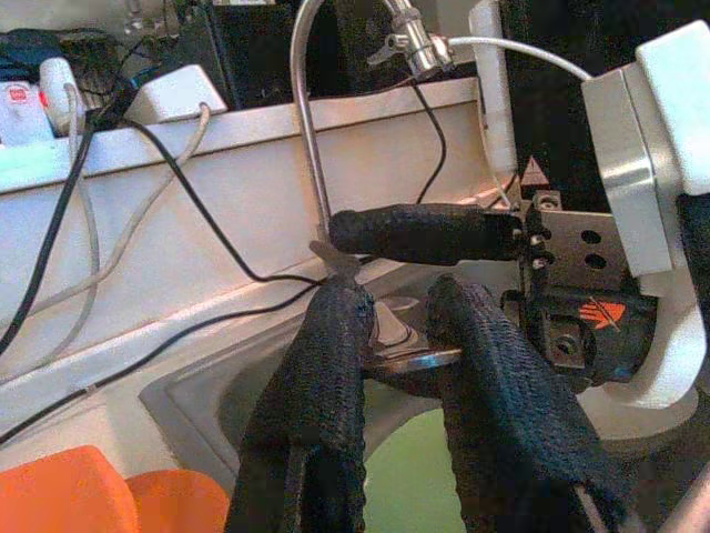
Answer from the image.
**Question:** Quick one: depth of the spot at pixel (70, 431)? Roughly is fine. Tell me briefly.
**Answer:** 39 centimeters or so.

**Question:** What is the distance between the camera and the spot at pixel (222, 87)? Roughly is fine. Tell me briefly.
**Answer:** 60 centimeters or so.

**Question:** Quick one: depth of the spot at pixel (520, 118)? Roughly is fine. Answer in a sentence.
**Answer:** That's 63 centimeters.

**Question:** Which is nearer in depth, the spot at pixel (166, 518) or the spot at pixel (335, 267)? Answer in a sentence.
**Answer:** The spot at pixel (166, 518) sits closer.

